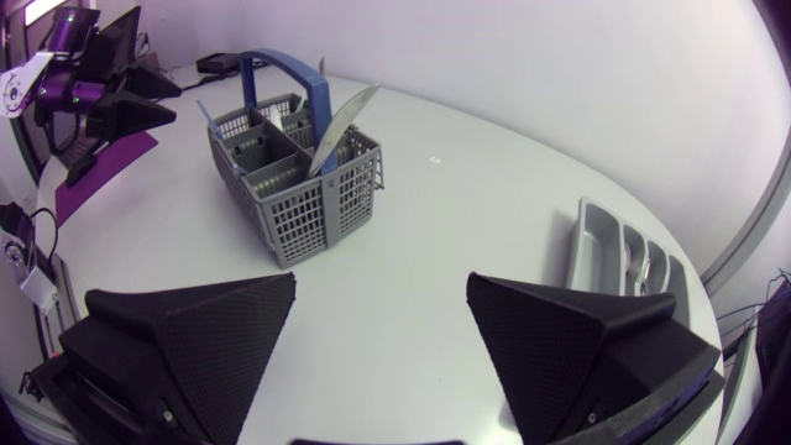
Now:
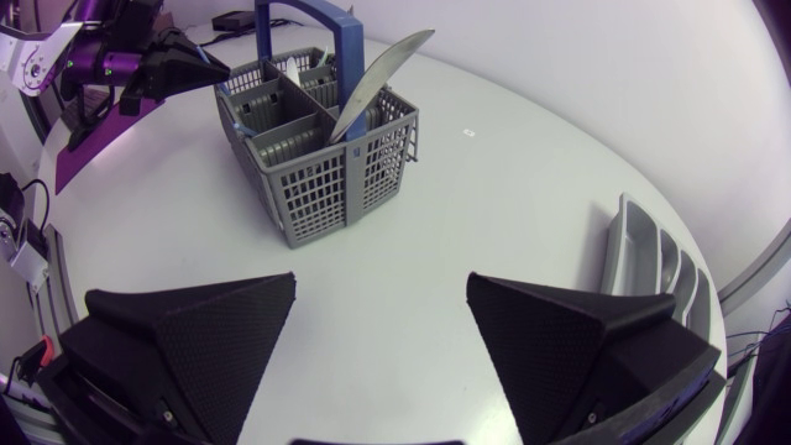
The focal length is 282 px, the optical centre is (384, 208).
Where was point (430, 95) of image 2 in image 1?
[397, 127]
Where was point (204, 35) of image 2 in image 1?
[189, 77]
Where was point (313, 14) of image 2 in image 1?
[289, 72]
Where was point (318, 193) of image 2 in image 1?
[301, 219]
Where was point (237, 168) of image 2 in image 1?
[231, 203]
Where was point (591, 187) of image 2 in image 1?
[554, 196]
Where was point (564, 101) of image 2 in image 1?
[526, 120]
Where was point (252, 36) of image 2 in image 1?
[236, 80]
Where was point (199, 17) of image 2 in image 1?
[184, 59]
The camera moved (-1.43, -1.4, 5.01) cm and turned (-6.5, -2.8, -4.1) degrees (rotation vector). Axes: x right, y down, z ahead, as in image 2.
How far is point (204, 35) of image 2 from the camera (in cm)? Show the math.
Match in image 1: (189, 77)
Lens distortion: too large to triangulate
Estimated depth: about 79.9 cm
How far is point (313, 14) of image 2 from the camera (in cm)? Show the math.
Match in image 1: (289, 72)
Lens distortion: too large to triangulate
Estimated depth: about 16.0 cm
